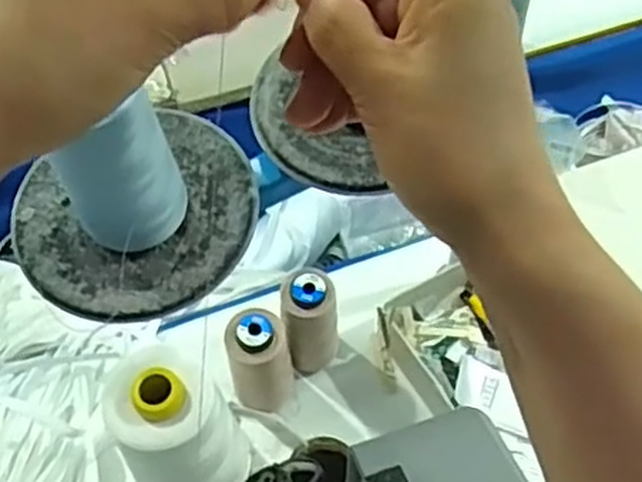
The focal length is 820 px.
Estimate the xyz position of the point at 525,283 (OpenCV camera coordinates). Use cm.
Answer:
(6.2, 1.3, 24.7)

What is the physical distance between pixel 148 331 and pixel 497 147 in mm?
519

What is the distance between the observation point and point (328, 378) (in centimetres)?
69.5

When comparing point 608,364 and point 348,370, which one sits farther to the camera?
point 348,370

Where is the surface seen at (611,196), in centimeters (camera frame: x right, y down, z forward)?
(28.0, -4.3, 78.6)

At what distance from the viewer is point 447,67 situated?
9.67 inches

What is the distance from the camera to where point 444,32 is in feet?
0.810

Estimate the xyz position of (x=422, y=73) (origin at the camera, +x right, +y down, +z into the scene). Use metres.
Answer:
(0.030, -0.050, 0.246)

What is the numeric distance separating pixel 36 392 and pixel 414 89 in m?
0.540

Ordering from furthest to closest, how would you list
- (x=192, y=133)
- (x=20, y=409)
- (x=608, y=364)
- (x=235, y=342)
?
(x=20, y=409), (x=235, y=342), (x=192, y=133), (x=608, y=364)

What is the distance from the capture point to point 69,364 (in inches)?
27.58

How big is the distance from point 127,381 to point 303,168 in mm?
192

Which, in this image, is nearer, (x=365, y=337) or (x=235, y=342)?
(x=235, y=342)

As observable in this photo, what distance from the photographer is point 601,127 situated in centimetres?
96.2

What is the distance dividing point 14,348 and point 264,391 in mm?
243

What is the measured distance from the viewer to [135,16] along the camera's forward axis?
22.9cm

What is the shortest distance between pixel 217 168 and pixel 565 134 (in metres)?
0.464

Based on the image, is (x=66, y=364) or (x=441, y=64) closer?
(x=441, y=64)

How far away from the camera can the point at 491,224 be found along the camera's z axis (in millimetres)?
245

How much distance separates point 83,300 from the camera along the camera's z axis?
38.8 cm

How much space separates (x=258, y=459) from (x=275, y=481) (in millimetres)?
41

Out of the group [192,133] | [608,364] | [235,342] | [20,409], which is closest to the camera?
[608,364]

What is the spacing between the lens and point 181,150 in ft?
1.409
